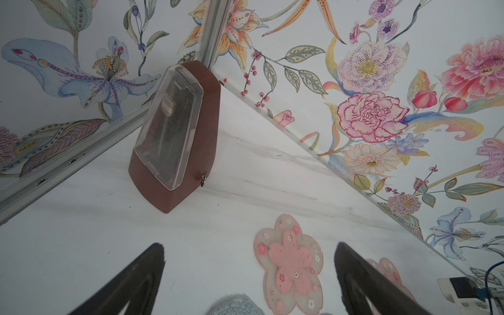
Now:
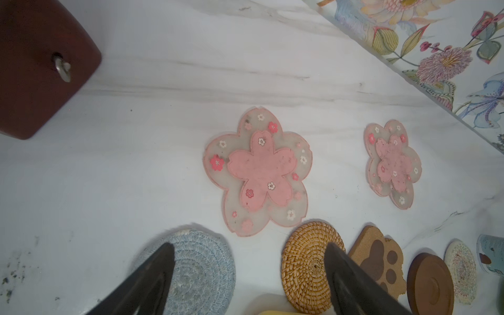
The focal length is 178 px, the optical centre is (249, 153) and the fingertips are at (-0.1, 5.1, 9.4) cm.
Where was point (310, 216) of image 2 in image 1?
[325, 310]
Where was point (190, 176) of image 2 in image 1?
[245, 255]
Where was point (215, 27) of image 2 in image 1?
[264, 163]
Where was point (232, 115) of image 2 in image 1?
[271, 217]
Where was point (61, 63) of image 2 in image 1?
[203, 178]
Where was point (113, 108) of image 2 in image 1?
[209, 202]
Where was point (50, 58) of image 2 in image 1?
[200, 176]
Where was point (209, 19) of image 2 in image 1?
[261, 158]
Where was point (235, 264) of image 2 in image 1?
out of view
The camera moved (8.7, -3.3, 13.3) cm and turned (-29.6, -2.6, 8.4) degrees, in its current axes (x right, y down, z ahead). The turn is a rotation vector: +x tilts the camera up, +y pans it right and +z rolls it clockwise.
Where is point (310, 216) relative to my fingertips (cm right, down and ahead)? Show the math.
In image 1: (325, 310)
Lens distortion: small, but non-square pixels can throw off triangulation
Depth by eye ≈ 25.0 cm
Right of the camera ≈ 8.7 cm
Down from the camera ≈ 8.3 cm
From the fingertips = (right, down, depth) - fingertips = (8.7, 8.3, 25.0) - (-0.1, 5.1, 9.4) = (8.8, 3.2, 15.6) cm
Between the fingers? no
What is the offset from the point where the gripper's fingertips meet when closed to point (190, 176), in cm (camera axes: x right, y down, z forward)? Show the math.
In image 1: (245, 255)
Lens distortion: small
Without the rotation = (245, 255) rotated by (29.6, 2.6, -8.4) degrees = (260, 153)
Shift in x = 260 - 190 = 70 px
Pixels from centre = 260 - 249 = 11 px
Depth = (focal length × move right - pixels from centre × move ahead) / shift = (178 × 8.7 - 11 × 13.3) / 70 = (1548.6 - 146.3) / 70 = 1402.3 / 70 = 20.0 cm
Right of the camera ≈ -6.6 cm
Down from the camera ≈ 2.4 cm
From the fingertips = (right, down, depth) - fingertips = (-6.6, 2.4, 20.0) - (-0.1, 5.1, 9.4) = (-6.5, -2.7, 10.6) cm
Between the fingers? no
